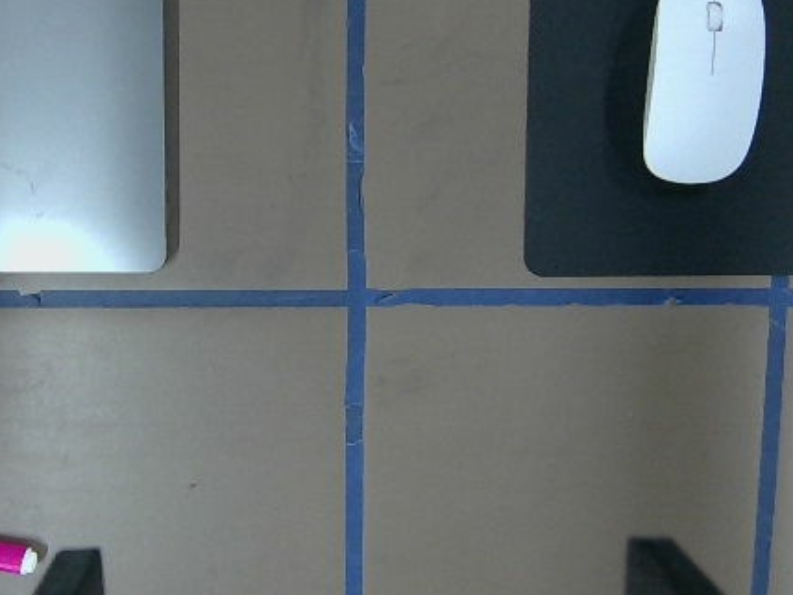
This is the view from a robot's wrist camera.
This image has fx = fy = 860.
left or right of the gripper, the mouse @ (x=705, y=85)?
To center on the mouse @ (x=705, y=85), the arm must translate right.
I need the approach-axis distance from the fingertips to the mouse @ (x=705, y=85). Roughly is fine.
The mouse @ (x=705, y=85) lies ahead of the gripper tips, along the gripper axis, by 29 centimetres.
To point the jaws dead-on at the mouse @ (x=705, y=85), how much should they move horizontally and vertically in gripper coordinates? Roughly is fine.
The alignment correction needed for the mouse @ (x=705, y=85) in the gripper's own frame is 20 centimetres to the right and 11 centimetres up.
